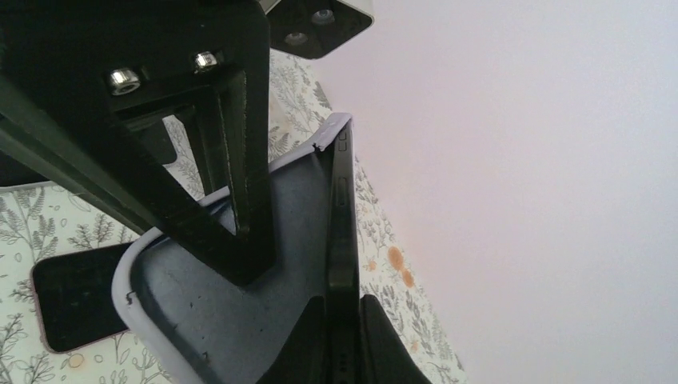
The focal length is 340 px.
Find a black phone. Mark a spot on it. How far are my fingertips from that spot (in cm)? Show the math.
Where the fingertips would meet: at (347, 317), depth ≈ 9.5 cm
Black phone: at (71, 278), depth ≈ 25.9 cm
Forward = object depth − fingertip depth = 25.9 − 9.5 = 16.4 cm
Right of the fingertips ≈ -20.7 cm
Down from the fingertips ≈ 2.9 cm
Distance = √(forward² + right² + down²) = √(16.4² + (-20.7)² + 2.9²) = 26.6 cm
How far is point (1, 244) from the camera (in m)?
0.245
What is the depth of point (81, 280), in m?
0.263
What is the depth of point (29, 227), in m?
0.259
